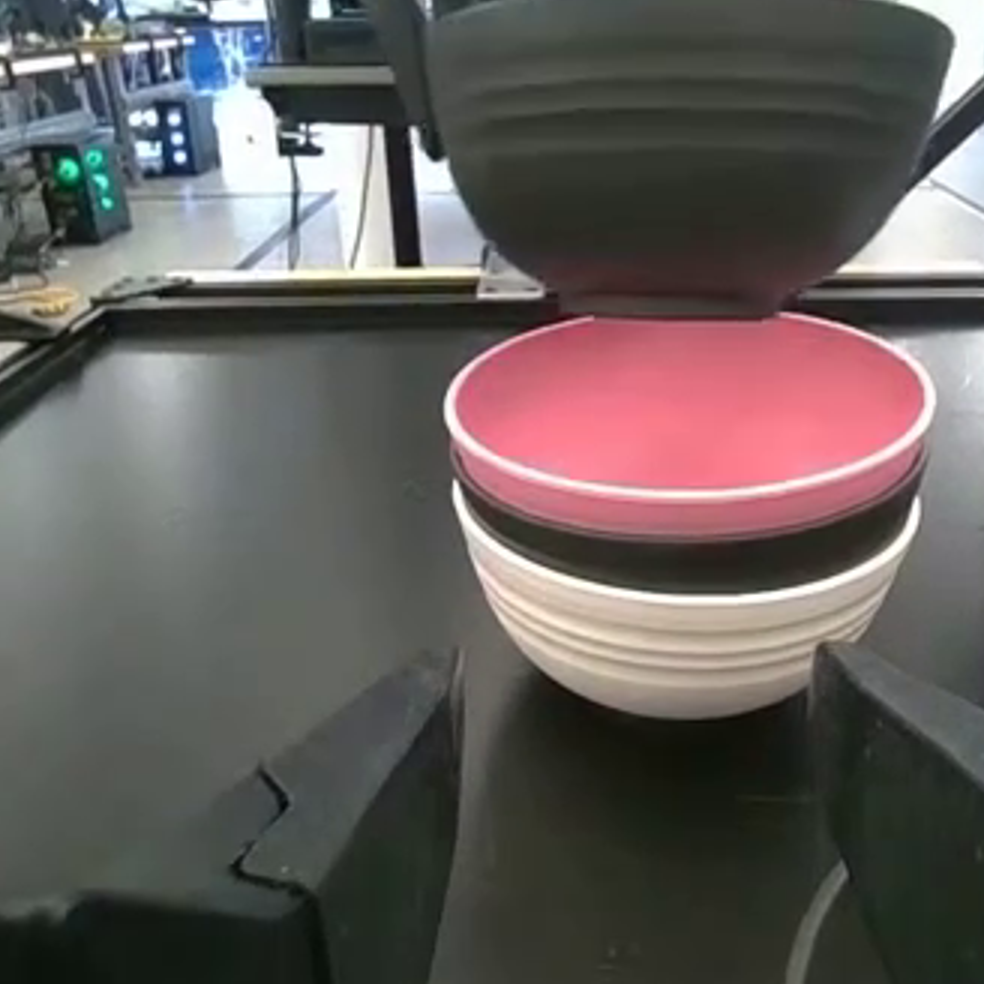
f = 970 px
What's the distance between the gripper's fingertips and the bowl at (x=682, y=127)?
From the fingertips, the distance to the bowl at (x=682, y=127) comes to 15.2 centimeters.
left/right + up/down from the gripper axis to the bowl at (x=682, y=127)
The alignment correction needed for the bowl at (x=682, y=127) in the tool frame is 1.8 centimeters right and 6.5 centimeters up.
